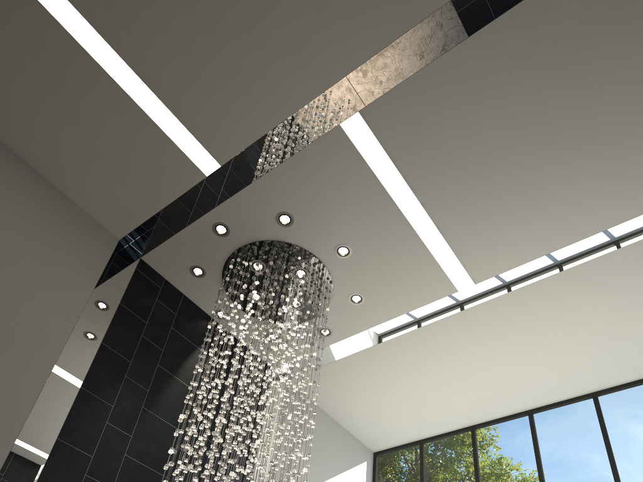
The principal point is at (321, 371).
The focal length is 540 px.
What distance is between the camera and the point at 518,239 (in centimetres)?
550

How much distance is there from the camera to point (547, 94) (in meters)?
4.38

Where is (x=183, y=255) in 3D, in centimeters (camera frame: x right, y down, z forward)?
(-155, -130, 610)

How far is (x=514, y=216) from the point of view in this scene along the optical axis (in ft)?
17.4

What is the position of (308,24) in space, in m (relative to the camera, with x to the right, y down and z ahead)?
(-0.10, -2.66, 4.15)

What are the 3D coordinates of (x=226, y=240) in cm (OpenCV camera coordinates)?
(-103, -141, 587)

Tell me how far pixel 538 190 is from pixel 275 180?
97.8 inches

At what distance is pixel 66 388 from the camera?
493 centimetres

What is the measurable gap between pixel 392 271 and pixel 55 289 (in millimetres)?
3432

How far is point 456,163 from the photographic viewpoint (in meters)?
4.92

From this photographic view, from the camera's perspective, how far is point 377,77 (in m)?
4.40

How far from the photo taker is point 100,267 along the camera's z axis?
18.6ft

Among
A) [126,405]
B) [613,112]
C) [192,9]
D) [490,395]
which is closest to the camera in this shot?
[192,9]

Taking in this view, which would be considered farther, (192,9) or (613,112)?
(613,112)

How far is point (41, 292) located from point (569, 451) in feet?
21.1

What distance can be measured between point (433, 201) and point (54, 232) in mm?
3740

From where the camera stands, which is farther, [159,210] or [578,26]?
[159,210]

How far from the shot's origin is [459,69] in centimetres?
430

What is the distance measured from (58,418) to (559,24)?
16.7ft

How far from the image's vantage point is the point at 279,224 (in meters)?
5.64

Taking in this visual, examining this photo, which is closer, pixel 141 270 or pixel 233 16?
pixel 233 16

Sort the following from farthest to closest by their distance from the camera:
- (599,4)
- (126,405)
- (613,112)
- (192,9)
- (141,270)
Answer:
(141,270), (126,405), (613,112), (192,9), (599,4)

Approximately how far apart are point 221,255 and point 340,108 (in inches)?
83.7
